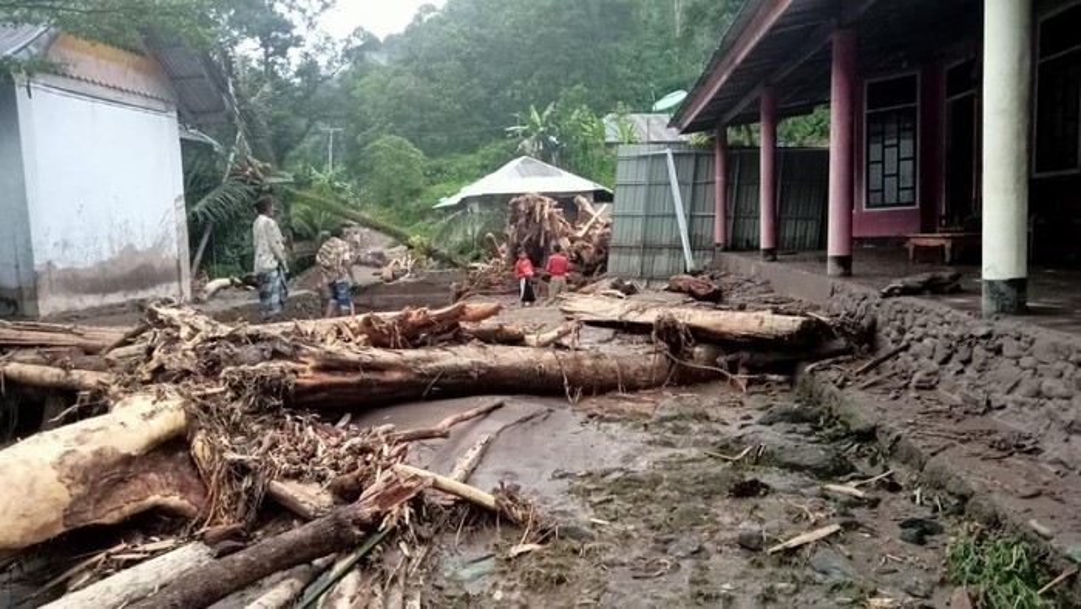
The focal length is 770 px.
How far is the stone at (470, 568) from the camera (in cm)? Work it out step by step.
Opposite edges: (444, 577), (496, 562)
True span ~ 27.2 cm
Span in the image = sqrt((496 - 444)**2 + (577 - 562)**2) = 54 px
Distance = focal length * true span / span in the image = 770 * 27.2 / 54 = 387.9 cm
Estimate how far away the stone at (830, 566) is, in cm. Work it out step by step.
Opposite edges: (814, 551), (855, 579)
True span ~ 23.6 cm
Span in the image = sqrt((855 - 814)**2 + (579 - 551)**2) = 50 px
Distance = focal length * true span / span in the image = 770 * 23.6 / 50 = 363.4 cm
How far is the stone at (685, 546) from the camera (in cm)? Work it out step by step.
Opposite edges: (668, 551), (701, 542)
True span ~ 17.9 cm
Span in the image = sqrt((701 - 668)**2 + (551 - 542)**2) = 34 px
Distance = focal length * true span / span in the image = 770 * 17.9 / 34 = 405.4 cm
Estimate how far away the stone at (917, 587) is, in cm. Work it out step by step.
Opposite edges: (901, 583), (932, 591)
True span ~ 14.3 cm
Span in the image = sqrt((932 - 901)**2 + (591 - 583)**2) = 32 px
Distance = focal length * true span / span in the image = 770 * 14.3 / 32 = 344.1 cm
